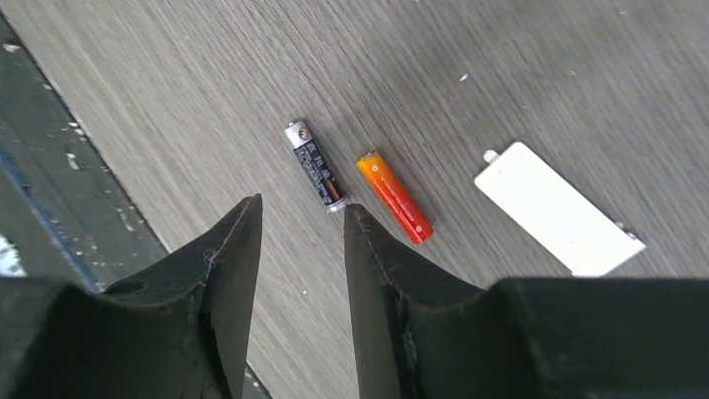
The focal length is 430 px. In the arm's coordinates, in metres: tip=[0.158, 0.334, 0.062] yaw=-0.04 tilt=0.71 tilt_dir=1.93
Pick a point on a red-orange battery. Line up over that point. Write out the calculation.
Red-orange battery: pixel (394, 197)
Spot straight below the gripper: (330, 181)
Error right in the image ≈ 0.028 m
Error up in the image ≈ -0.003 m
Image right, in the arm's axes = (cos(yaw), sin(yaw)) = (cos(-0.04), sin(-0.04)) = (0.999, -0.040)
Image up, in the arm's axes = (-sin(yaw), cos(yaw)) = (0.040, 0.999)
Move = error right × image right + error up × image up = 0.028 × (0.999, -0.040) + (-0.003) × (0.040, 0.999) = (0.028, -0.004) m
Goal = tip + move = (0.158, 0.334) + (0.028, -0.004) = (0.186, 0.330) m
Distance to move = √(0.028² + (-0.004)²) = 0.028 m
Lined up to begin with (within 0.02 m)? 0.028 ≥ 0.02, so no
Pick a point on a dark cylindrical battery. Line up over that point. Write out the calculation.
Dark cylindrical battery: pixel (315, 165)
Spot straight below the gripper: (330, 181)
Error right in the image ≈ -0.006 m
Error up in the image ≈ 0.007 m
Image right, in the arm's axes = (cos(yaw), sin(yaw)) = (cos(-0.04), sin(-0.04)) = (0.999, -0.040)
Image up, in the arm's axes = (-sin(yaw), cos(yaw)) = (0.040, 0.999)
Move = error right × image right + error up × image up = -0.006 × (0.999, -0.040) + 0.007 × (0.040, 0.999) = (-0.006, 0.007) m
Goal = tip + move = (0.158, 0.334) + (-0.006, 0.007) = (0.152, 0.341) m
Distance to move = √((-0.006)² + 0.007²) = 0.009 m
Lined up to begin with (within 0.02 m)? 0.009 < 0.02, so yes
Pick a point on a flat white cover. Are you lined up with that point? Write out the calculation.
Flat white cover: pixel (557, 210)
Spot straight below the gripper: (330, 181)
Error right in the image ≈ 0.089 m
Error up in the image ≈ -0.004 m
Image right, in the arm's axes = (cos(yaw), sin(yaw)) = (cos(-0.04), sin(-0.04)) = (0.999, -0.040)
Image up, in the arm's axes = (-sin(yaw), cos(yaw)) = (0.040, 0.999)
Move = error right × image right + error up × image up = 0.089 × (0.999, -0.040) + (-0.004) × (0.040, 0.999) = (0.089, -0.008) m
Goal = tip + move = (0.158, 0.334) + (0.089, -0.008) = (0.247, 0.326) m
Distance to move = √(0.089² + (-0.008)²) = 0.089 m
Lined up (within 0.02 m)? 0.089 ≥ 0.02, so no
